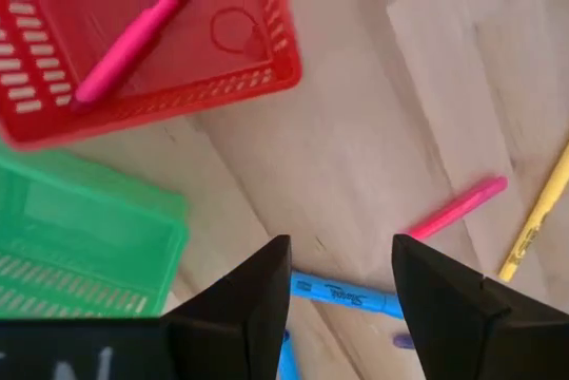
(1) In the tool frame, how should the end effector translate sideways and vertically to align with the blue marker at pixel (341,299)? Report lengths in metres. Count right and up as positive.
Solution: [0.011, -0.112]
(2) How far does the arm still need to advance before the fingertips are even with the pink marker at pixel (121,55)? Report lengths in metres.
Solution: 0.111
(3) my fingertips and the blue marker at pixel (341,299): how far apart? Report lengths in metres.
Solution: 0.167
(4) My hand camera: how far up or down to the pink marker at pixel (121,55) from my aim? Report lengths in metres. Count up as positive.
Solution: 0.063
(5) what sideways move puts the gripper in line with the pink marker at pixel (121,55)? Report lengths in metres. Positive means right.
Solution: -0.120
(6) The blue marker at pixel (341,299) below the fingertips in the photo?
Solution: yes
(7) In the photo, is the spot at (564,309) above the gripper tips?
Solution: no
